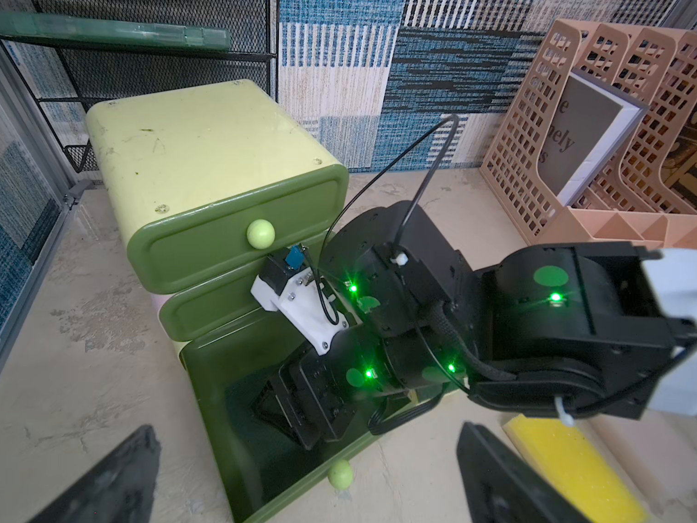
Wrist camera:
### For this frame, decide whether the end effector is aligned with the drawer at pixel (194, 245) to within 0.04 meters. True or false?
False

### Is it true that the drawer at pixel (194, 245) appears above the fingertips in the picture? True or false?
True.

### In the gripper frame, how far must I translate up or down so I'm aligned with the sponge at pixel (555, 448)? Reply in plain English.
For the arm to point straight at the sponge at pixel (555, 448), its up/down shift in the tool frame is 0.229 meters down.

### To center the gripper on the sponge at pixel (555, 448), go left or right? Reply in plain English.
To grasp the sponge at pixel (555, 448), the jaws have to slide right.

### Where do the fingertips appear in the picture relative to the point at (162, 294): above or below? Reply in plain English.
In the picture, the fingertips are below the point at (162, 294).

